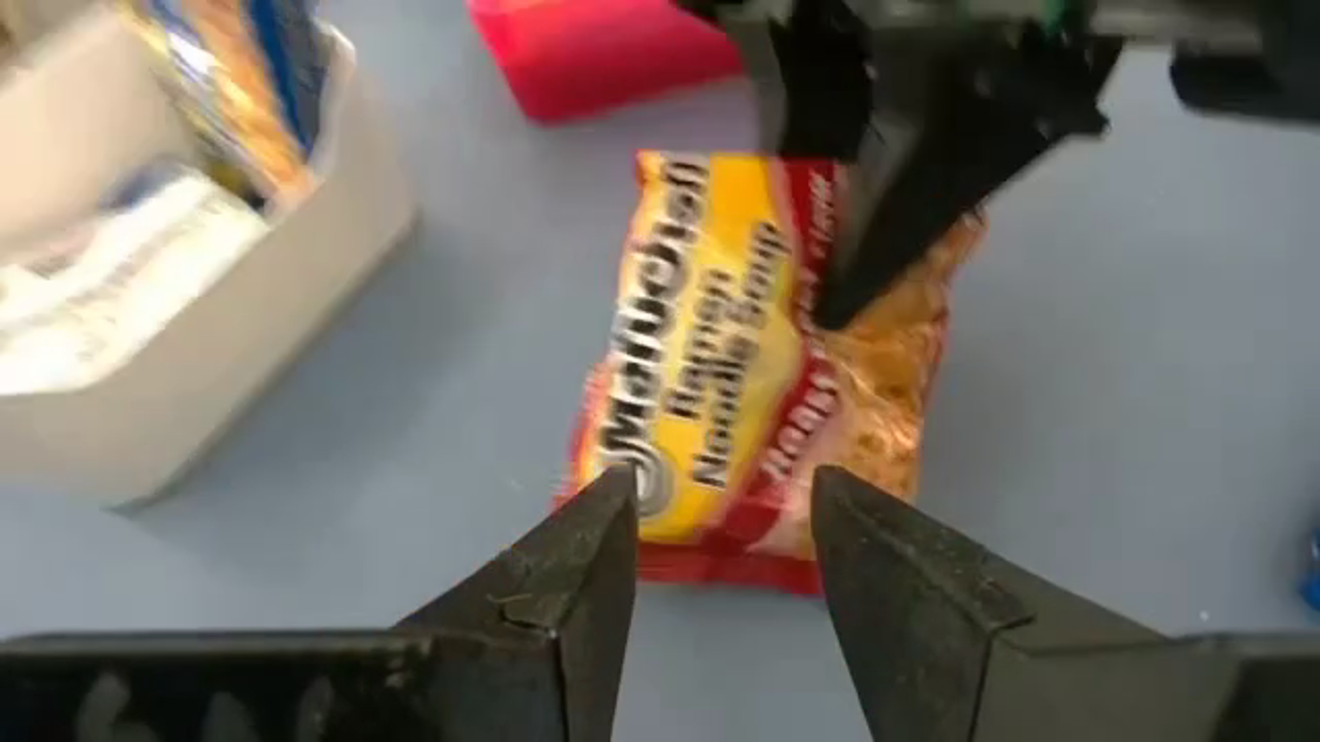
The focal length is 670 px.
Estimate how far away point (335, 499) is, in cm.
24.0
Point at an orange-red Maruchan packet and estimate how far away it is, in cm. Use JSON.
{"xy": [739, 398], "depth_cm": 16.8}
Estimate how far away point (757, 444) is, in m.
0.17
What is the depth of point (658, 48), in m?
0.32
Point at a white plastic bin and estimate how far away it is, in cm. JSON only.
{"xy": [104, 442], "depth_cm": 22.2}
